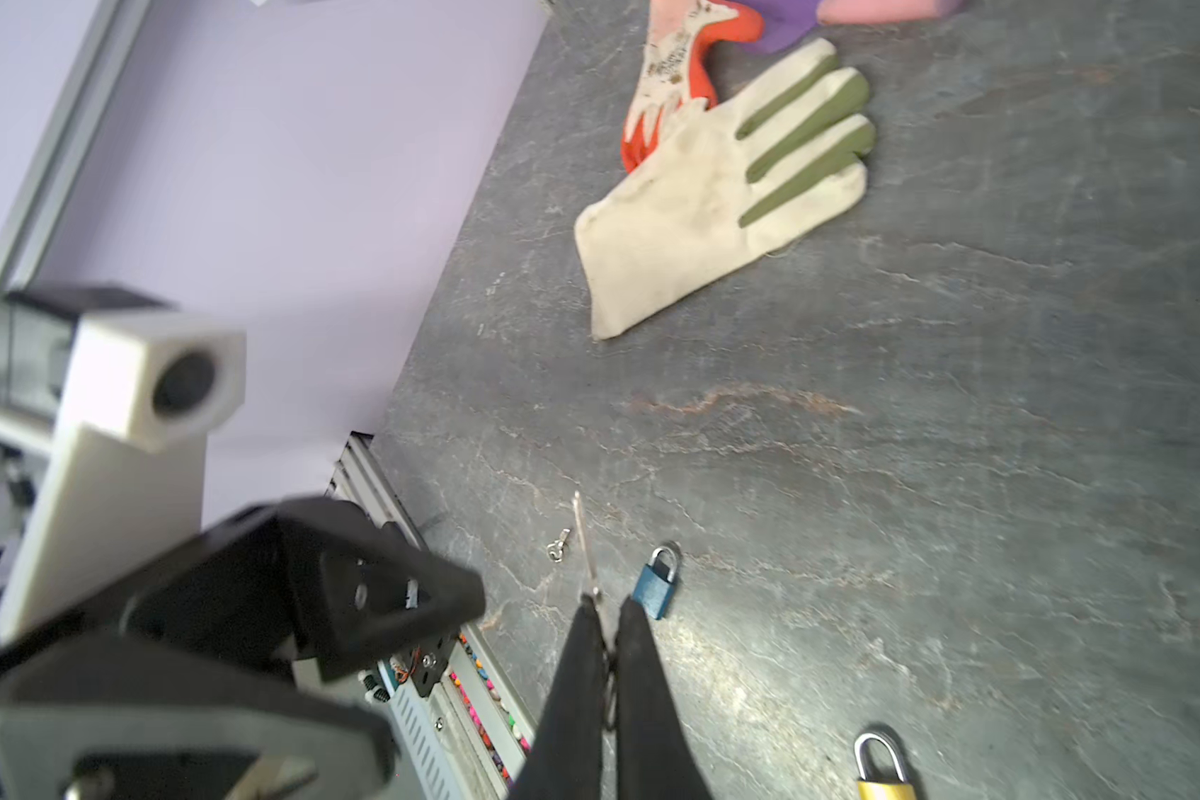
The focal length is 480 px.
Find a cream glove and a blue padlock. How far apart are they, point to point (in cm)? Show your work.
Cream glove: pixel (750, 173), depth ≈ 36.3 cm
Blue padlock: pixel (656, 583), depth ≈ 32.4 cm
Offset across the image ≈ 28.5 cm
Depth offset = 36.3 - 32.4 = 3.9 cm
Distance = √(offset across the image² + depth offset²) = √(28.5² + 3.9²) = 28.8 cm
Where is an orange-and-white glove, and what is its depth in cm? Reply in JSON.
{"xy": [694, 19], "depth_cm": 43.3}
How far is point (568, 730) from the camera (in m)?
0.063
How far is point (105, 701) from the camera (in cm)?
10.3
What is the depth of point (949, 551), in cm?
23.4
